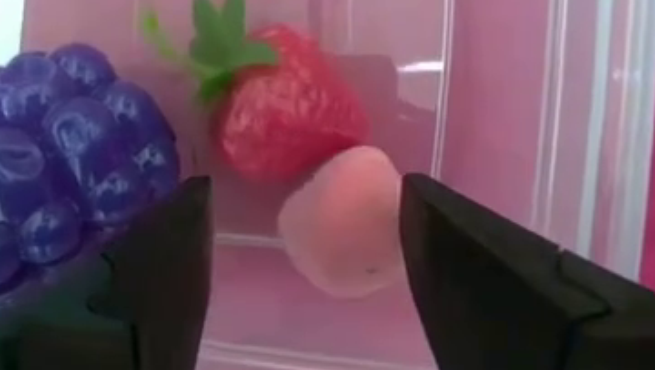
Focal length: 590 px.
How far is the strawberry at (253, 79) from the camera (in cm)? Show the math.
Physical size ≈ 2.7 cm
Opposite edges: (210, 107), (314, 42)
Size in pixels = √((314 − 210)² + (107 − 42)²) = 123 px
Distance from the camera = focal length × physical size / size in pixels = 590 × 2.7 / 123 = 13.0 cm
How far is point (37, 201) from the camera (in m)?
0.101
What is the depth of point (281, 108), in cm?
12.0
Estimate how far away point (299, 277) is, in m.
0.138
